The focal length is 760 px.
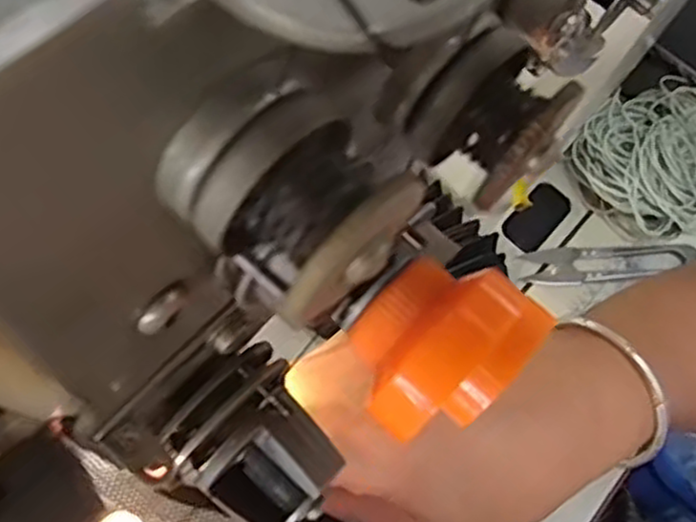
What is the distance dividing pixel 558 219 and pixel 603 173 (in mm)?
47

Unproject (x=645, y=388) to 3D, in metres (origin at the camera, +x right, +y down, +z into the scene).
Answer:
(0.114, 0.048, 0.281)

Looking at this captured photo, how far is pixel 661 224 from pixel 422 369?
45.6 centimetres

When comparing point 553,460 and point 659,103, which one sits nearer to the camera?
point 553,460

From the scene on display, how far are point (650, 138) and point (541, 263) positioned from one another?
108mm

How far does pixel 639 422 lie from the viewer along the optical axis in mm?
273

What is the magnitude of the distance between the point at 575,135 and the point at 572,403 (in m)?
0.288

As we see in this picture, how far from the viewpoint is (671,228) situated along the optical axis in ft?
1.612

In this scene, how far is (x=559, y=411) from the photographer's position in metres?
0.250

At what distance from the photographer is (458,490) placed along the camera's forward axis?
22.6 cm

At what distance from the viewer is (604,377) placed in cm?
27.4

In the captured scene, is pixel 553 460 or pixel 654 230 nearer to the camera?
pixel 553 460

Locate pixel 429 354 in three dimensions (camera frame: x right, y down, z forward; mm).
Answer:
(10, 10, 85)

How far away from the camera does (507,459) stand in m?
0.234

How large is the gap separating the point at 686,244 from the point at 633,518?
0.750ft

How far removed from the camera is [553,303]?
48.7 cm

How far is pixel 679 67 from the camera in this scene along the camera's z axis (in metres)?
0.530

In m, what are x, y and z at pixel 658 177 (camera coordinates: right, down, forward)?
(0.202, -0.054, 0.474)

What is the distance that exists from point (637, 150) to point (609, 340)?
23.3 centimetres

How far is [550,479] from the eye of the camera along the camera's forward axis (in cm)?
24.0
